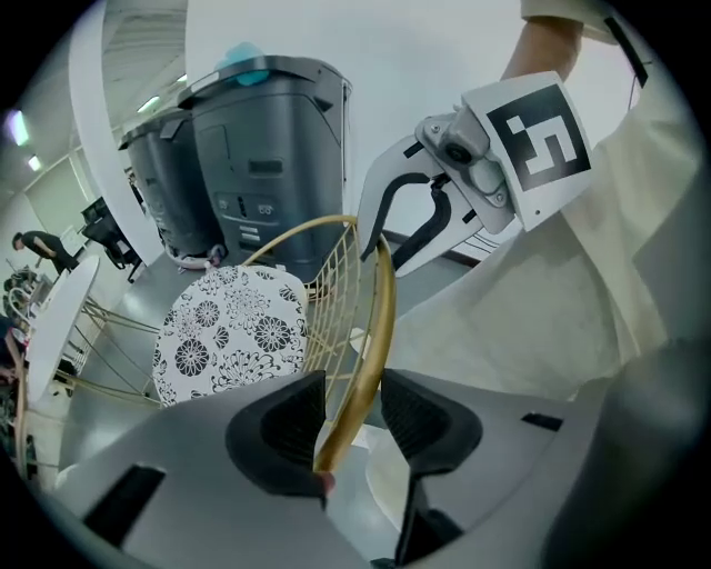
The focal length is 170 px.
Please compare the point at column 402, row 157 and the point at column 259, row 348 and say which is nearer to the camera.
the point at column 402, row 157
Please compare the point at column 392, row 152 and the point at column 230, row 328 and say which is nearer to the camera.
the point at column 392, row 152
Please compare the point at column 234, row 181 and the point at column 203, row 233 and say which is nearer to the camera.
the point at column 234, row 181
